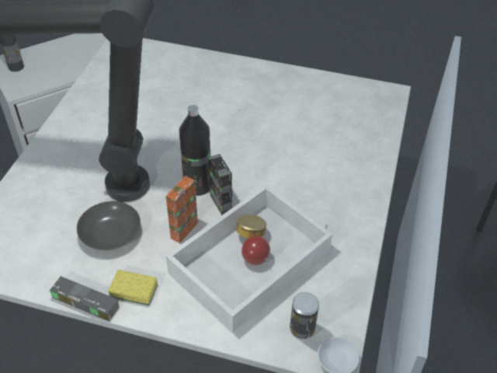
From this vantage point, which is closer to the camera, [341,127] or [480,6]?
[341,127]

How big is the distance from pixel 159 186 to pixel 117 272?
1.162 feet

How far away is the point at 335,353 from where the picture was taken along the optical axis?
5.394 ft

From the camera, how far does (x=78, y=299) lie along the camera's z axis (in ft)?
5.588

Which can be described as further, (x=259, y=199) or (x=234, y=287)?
(x=259, y=199)

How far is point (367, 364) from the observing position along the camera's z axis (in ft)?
8.332

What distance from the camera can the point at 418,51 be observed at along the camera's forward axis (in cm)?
394.0

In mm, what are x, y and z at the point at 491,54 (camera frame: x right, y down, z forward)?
(1454, -793, 3933)

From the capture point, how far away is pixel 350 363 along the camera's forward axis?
162.3 centimetres

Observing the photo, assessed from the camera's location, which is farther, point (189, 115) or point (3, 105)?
point (3, 105)

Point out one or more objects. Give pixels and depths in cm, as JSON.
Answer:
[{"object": "can", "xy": [251, 226], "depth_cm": 183.1}, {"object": "bottle", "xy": [196, 149], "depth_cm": 186.1}]

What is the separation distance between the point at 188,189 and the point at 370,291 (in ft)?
1.853

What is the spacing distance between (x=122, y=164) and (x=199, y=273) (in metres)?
0.383

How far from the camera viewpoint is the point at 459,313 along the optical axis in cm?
270.0

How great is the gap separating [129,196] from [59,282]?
1.145 feet

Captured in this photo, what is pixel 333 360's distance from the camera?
1.631 metres

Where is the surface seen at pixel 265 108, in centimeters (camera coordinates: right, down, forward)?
(6.1, -27.2, 228.8)

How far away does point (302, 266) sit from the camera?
1782 millimetres
